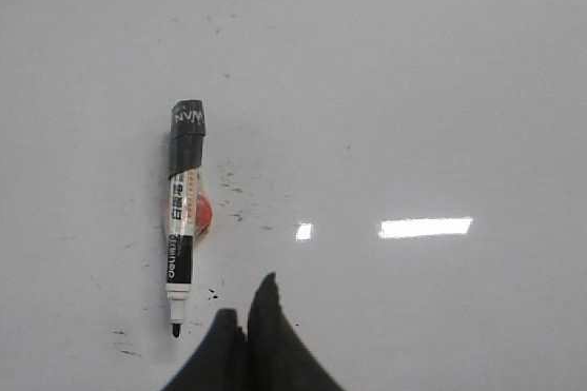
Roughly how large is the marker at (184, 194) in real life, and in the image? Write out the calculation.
Real size ≈ 14.1 cm
Opposite edges: (178, 336), (189, 101)
Size in pixels = √((189 − 178)² + (336 − 101)²) = 235 px
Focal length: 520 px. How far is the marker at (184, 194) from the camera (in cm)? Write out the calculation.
Depth = focal length × real size ÷ size in pixels = 520 × 14.1 ÷ 235 = 31.2 cm
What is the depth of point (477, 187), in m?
0.326
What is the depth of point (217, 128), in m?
0.332
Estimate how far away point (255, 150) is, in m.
0.330
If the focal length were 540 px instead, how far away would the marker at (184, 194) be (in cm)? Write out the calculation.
Depth = focal length × real size ÷ size in pixels = 540 × 14.1 ÷ 235 = 32.4 cm
